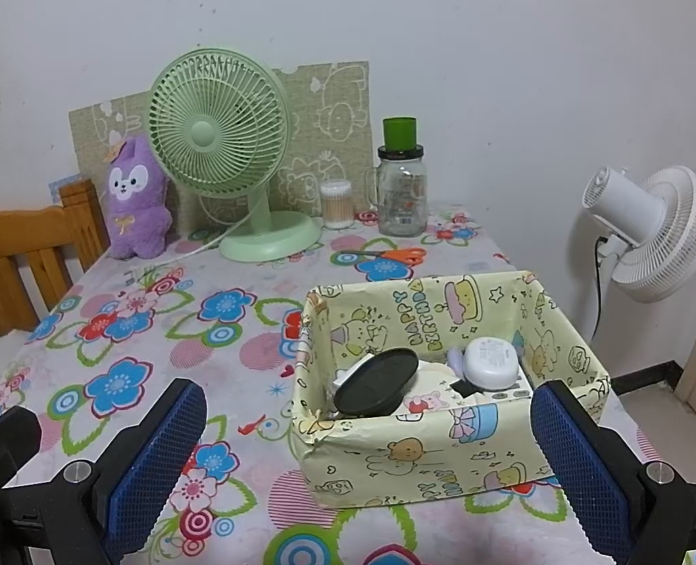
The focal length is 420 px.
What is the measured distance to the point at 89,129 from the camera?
66.1 centimetres

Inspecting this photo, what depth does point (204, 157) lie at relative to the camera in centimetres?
51.1

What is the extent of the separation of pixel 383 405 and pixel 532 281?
0.165 m

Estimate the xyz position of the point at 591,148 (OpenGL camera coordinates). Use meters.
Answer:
(0.512, 0.281, -0.737)

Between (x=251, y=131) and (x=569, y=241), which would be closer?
(x=251, y=131)

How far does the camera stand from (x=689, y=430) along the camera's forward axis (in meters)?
0.945

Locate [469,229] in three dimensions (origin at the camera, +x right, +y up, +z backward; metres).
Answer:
(0.200, 0.086, -0.662)

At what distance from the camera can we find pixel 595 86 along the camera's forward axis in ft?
2.204

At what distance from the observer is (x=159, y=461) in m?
0.085

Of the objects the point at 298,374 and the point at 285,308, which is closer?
the point at 298,374

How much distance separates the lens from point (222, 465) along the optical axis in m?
0.305

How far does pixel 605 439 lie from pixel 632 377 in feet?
4.604

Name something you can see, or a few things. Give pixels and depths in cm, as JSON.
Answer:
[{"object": "white round case", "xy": [494, 362], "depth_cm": 30.9}, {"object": "white floor fan", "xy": [650, 225], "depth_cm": 61.2}, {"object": "black round disc", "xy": [377, 380], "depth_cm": 29.4}, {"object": "yellow cartoon-print box", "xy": [437, 455], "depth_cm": 21.7}]

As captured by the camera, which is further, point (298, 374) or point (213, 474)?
point (213, 474)

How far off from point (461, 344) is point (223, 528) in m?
0.252

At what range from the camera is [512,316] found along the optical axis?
1.155ft

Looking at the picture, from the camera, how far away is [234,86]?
0.462m

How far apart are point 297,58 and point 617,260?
710 millimetres
